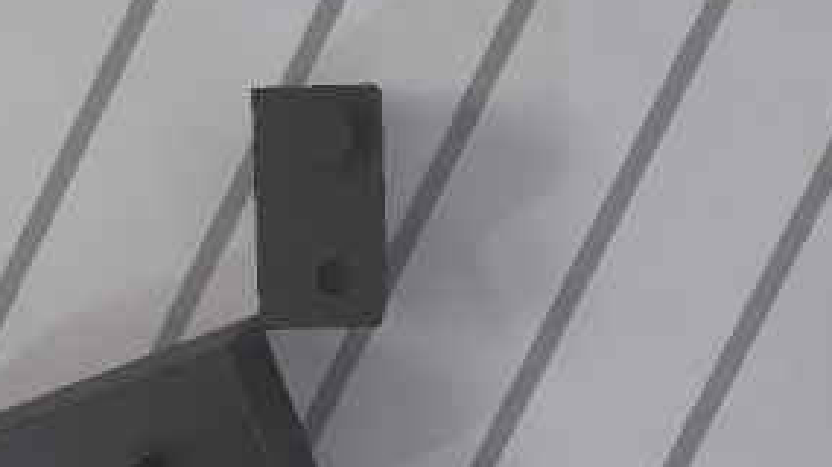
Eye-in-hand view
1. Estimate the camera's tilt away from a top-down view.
roughly 5 degrees
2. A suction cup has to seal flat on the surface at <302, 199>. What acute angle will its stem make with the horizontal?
roughly 90 degrees
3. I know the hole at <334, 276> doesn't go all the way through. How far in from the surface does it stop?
roughly 0.3 cm
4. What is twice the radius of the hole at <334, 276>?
roughly 0.9 cm
